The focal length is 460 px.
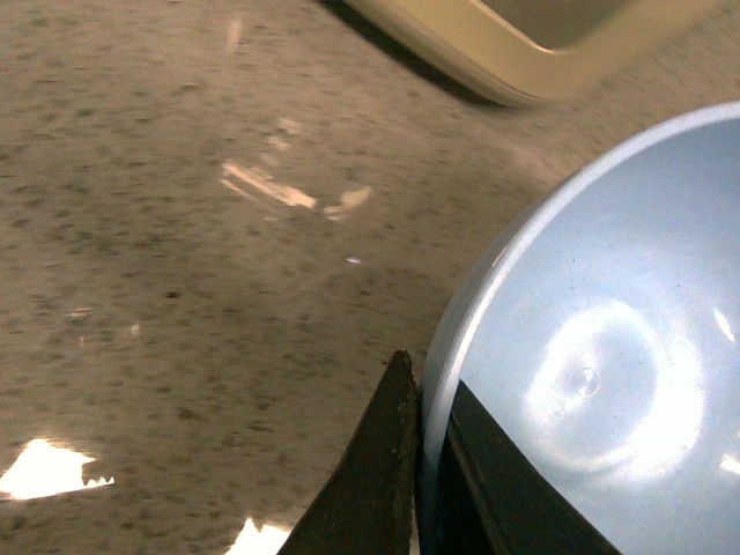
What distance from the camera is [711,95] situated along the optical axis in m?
0.260

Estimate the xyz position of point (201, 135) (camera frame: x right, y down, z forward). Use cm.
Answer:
(-4.9, -4.3, 13.3)

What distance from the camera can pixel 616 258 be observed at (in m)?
0.126

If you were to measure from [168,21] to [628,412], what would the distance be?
180mm

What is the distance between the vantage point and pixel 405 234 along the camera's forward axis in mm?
156

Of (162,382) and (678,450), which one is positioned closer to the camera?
(162,382)

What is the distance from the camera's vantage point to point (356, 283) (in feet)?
0.479

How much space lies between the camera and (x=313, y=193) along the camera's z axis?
14.5 centimetres

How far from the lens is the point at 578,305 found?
0.426 ft

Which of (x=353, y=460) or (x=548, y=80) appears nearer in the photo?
(x=353, y=460)

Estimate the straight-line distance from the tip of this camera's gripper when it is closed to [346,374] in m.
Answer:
0.042

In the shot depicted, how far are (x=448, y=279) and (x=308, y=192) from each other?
5.6 centimetres

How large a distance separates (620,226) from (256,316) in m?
0.101

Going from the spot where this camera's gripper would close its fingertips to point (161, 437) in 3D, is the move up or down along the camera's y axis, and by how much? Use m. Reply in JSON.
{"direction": "down", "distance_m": 0.020}

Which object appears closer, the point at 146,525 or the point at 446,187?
the point at 146,525

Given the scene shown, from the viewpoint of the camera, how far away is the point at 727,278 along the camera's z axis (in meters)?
0.132

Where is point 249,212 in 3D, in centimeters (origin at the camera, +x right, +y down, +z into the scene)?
(-3.5, -2.1, 13.5)

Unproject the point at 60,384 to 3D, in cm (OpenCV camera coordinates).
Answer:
(-7.4, 2.4, 10.9)

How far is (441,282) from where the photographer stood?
0.159m

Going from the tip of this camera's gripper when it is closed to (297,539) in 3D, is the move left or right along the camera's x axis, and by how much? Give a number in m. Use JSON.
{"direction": "left", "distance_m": 0.019}

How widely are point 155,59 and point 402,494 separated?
0.133m

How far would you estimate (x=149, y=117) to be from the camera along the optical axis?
128 mm

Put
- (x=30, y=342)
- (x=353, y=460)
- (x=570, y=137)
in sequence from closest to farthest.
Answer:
(x=353, y=460), (x=30, y=342), (x=570, y=137)

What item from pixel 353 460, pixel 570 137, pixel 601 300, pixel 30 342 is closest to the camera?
pixel 353 460

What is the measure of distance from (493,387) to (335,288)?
54 mm

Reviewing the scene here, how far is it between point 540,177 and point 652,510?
12.4 cm

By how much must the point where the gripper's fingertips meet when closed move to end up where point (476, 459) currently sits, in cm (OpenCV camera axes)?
(0.6, 0.8, -3.3)
